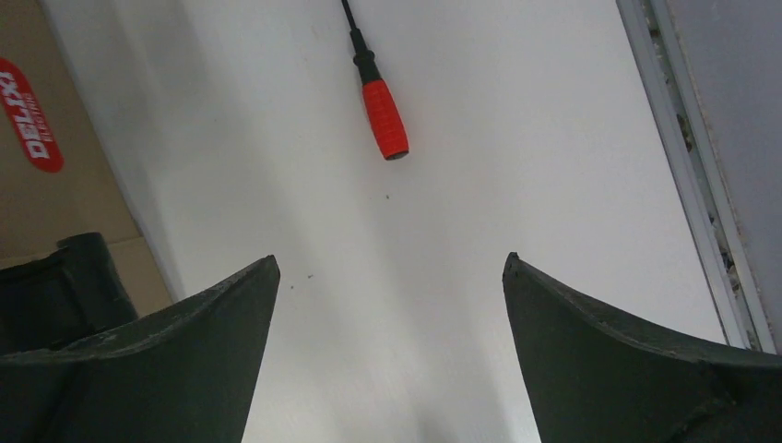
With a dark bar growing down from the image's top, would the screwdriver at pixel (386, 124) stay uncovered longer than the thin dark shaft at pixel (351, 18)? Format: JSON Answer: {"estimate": "yes"}
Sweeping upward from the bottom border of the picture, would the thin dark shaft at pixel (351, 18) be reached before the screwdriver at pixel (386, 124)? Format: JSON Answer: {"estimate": "no"}
